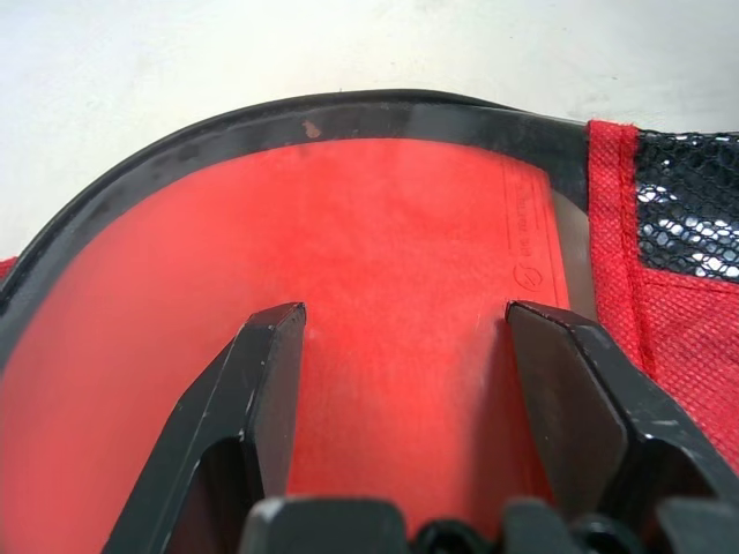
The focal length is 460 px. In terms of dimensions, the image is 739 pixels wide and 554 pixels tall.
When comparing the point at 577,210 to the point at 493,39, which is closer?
the point at 577,210

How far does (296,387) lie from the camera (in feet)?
0.31

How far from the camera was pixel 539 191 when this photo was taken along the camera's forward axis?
12.4cm

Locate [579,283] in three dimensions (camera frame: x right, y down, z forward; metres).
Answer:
(0.050, 0.001, 0.110)

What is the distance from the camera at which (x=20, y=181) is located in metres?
0.16

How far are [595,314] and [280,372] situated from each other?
72 mm

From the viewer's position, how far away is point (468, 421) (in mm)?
95

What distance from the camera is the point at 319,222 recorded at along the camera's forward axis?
0.13 metres

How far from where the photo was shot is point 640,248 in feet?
0.35

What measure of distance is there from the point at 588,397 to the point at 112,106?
0.19 meters

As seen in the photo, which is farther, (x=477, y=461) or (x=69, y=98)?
(x=69, y=98)

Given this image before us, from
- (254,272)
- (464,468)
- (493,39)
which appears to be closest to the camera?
(464,468)

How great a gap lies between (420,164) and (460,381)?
66 millimetres

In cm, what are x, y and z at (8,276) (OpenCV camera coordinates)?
(-10.0, 0.0, 12.3)

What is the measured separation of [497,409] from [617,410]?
0.04 meters

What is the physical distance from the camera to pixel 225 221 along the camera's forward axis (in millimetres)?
131

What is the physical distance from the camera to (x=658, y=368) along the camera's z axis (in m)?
0.09

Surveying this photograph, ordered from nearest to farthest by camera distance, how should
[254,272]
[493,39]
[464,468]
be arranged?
[464,468], [254,272], [493,39]

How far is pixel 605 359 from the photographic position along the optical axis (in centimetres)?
7.0

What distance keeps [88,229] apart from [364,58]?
0.12 m

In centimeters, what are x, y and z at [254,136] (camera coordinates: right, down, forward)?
(-3.8, -4.6, 14.8)

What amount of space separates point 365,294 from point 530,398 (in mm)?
45
